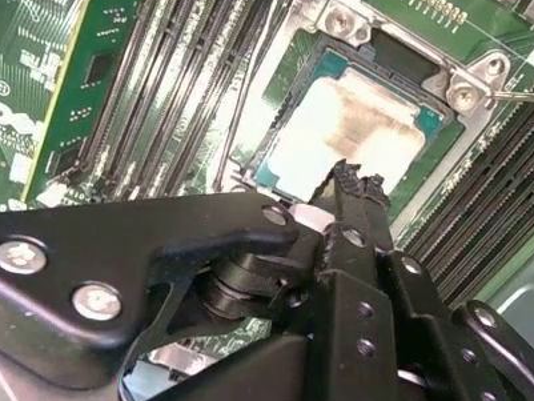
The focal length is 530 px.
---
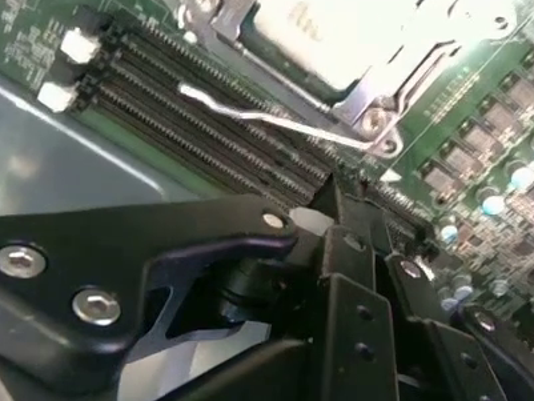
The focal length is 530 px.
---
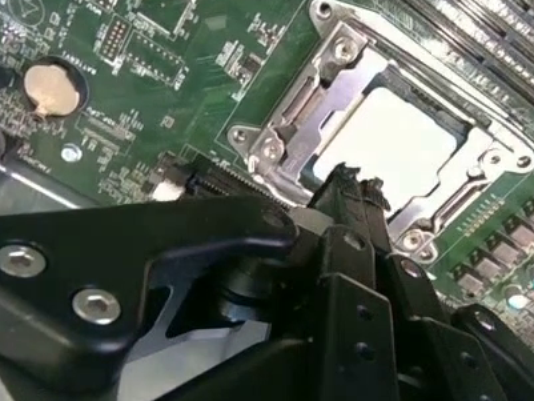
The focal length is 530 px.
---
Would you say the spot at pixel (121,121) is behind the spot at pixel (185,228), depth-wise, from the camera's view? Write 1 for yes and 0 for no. 1
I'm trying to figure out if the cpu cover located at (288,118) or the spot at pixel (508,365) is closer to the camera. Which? the spot at pixel (508,365)
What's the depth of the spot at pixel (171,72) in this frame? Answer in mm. roughly 198 millimetres
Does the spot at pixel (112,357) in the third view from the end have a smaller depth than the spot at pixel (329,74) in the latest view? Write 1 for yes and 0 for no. 1
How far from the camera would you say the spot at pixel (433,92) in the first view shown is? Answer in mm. roughly 170 millimetres
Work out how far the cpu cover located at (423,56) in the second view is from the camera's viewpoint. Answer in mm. roughly 174 millimetres
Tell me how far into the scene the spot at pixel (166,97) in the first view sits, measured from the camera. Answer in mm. roughly 181 millimetres
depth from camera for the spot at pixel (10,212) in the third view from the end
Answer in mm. roughly 76 millimetres
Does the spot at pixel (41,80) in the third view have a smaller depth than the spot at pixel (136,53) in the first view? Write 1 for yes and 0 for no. 0
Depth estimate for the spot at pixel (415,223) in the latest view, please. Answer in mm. roughly 211 millimetres
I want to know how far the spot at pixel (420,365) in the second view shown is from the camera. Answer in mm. roughly 92 millimetres
